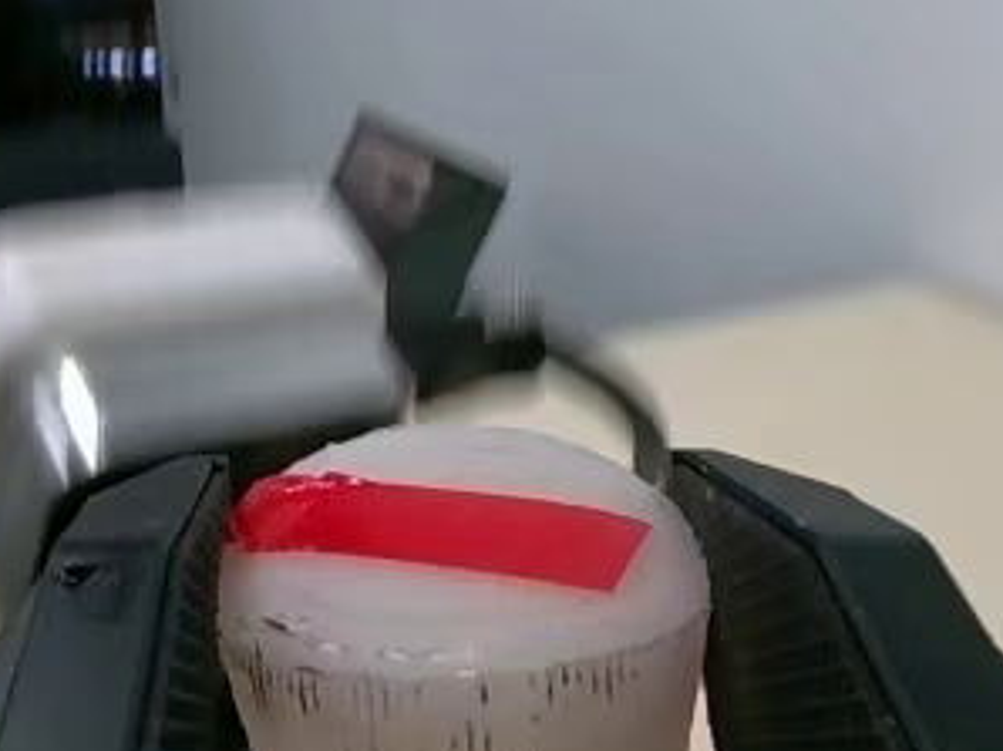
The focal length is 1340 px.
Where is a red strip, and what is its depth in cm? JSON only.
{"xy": [318, 513], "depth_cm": 9.5}
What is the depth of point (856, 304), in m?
0.859
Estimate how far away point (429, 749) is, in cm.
8.3
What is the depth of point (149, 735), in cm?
6.8
